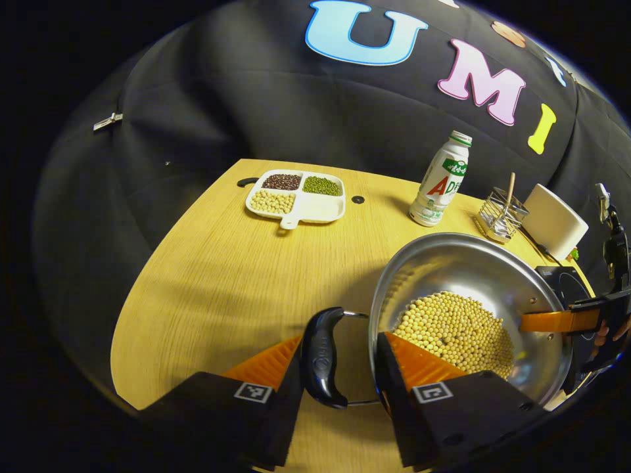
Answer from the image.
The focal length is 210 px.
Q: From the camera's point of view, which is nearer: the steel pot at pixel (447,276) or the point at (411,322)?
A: the point at (411,322)
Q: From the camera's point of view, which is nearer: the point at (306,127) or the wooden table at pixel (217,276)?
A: the wooden table at pixel (217,276)
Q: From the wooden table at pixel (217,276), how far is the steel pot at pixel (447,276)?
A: roughly 0.274 m
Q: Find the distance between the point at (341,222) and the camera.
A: roughly 0.328 m
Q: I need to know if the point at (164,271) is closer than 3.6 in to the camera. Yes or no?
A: no
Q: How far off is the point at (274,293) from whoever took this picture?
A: roughly 0.209 m
